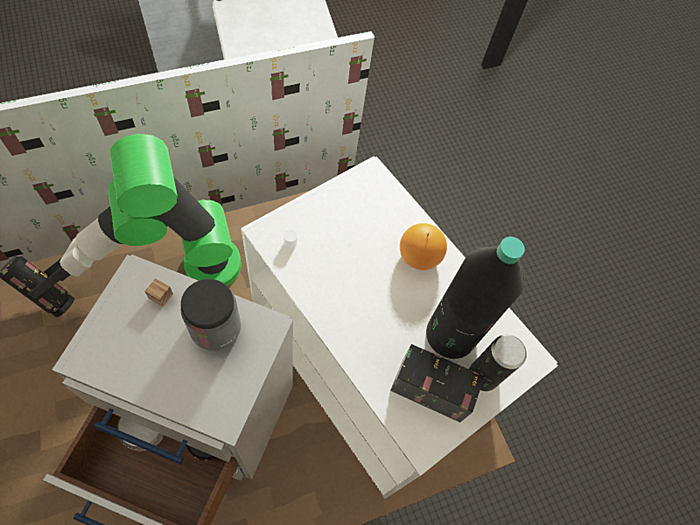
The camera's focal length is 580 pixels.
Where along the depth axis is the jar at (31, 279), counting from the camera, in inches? 49 inches.
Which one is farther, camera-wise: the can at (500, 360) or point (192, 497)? Point (192, 497).
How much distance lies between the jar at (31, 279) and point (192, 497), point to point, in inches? 23 inches.
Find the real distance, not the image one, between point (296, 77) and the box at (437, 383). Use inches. 35 inches.
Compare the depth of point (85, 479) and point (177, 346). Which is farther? Point (85, 479).
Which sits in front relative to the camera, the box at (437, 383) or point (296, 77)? The box at (437, 383).
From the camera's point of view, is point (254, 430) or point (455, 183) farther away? Point (455, 183).
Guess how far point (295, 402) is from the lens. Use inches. 51 inches.
